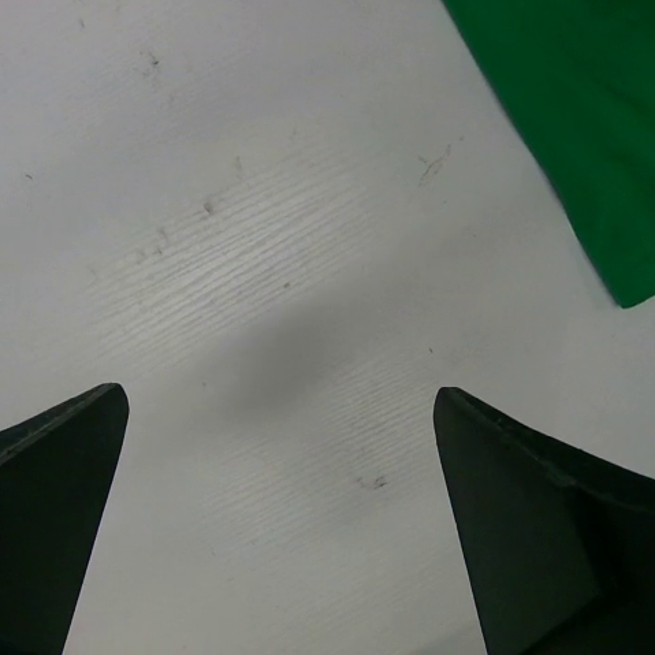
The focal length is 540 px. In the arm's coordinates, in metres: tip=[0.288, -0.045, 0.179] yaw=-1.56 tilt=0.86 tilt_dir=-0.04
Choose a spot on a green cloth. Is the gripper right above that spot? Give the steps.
Green cloth: at (620, 90)
Spot straight below the gripper: (276, 356)
Error right in the picture ≈ 0.197 m
Error up in the picture ≈ 0.153 m
Picture right, in the arm's axes = (cos(yaw), sin(yaw)) = (cos(-1.56), sin(-1.56)) = (0.011, -1.000)
Picture up, in the arm's axes = (-sin(yaw), cos(yaw)) = (1.000, 0.011)
Move = error right × picture right + error up × picture up = 0.197 × (0.011, -1.000) + 0.153 × (1.000, 0.011) = (0.155, -0.195) m
Goal = tip + move = (0.288, -0.045) + (0.155, -0.195) = (0.443, -0.240) m
Length of the move = √(0.155² + (-0.195)²) = 0.249 m
Lined up (within 0.02 m)? 0.249 ≥ 0.02, so no
